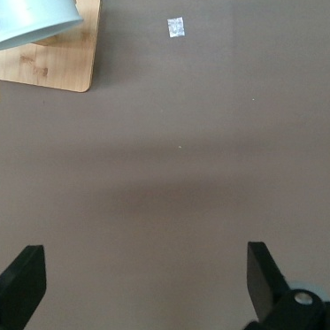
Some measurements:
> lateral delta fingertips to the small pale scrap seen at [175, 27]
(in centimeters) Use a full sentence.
I need to move sideways to line up with the small pale scrap seen at [175, 27], and the move is 1.9 centimeters to the right.
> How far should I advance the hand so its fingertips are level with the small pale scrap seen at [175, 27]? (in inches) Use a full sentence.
The approach-axis offset between the TCP and the small pale scrap seen at [175, 27] is 16.2 inches.
